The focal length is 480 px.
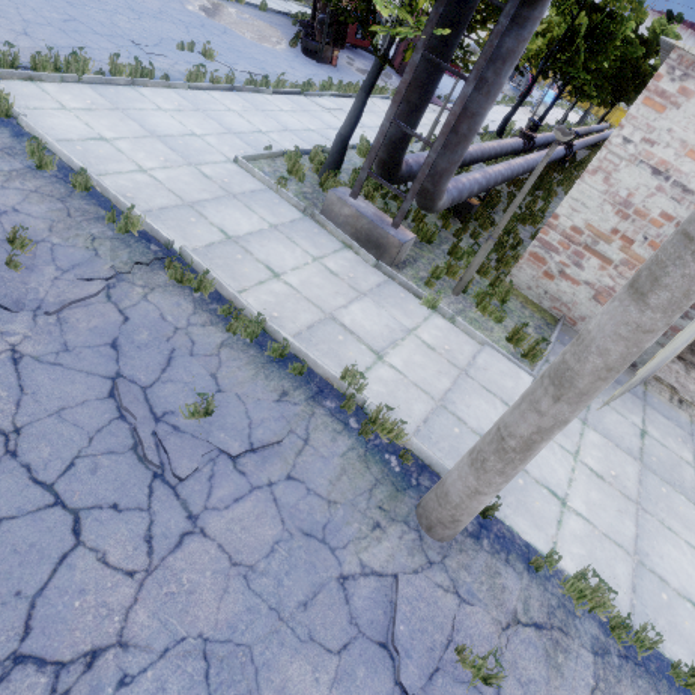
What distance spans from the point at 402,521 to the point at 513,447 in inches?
62.1

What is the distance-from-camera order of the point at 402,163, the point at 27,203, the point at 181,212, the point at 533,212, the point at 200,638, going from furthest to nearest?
the point at 533,212 → the point at 402,163 → the point at 181,212 → the point at 27,203 → the point at 200,638

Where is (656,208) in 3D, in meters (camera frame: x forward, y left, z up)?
(8.46, -5.67, 2.56)

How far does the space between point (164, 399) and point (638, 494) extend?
257 inches

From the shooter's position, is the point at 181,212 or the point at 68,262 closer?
the point at 68,262

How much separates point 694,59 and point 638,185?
2.08m

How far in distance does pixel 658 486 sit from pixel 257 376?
6186mm

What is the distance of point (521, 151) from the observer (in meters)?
17.6

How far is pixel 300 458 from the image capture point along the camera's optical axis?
200 inches

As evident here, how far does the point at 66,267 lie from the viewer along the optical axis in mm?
5699

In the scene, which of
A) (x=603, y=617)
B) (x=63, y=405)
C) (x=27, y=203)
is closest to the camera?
(x=63, y=405)

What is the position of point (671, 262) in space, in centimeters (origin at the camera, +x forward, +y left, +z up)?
(299, -209, 55)

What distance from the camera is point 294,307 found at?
6.84 metres

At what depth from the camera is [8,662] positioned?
10.5 feet

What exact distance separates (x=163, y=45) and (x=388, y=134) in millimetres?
8342

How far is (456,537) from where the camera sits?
5101 mm

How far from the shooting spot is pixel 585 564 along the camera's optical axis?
18.3 ft

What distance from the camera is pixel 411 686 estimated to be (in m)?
3.94

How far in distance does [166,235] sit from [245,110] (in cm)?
659

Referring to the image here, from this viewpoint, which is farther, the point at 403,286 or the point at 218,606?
the point at 403,286

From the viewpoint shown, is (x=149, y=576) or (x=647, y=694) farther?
(x=647, y=694)

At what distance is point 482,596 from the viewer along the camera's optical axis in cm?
478

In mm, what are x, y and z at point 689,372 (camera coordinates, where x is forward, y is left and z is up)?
(10692, -7783, -546)
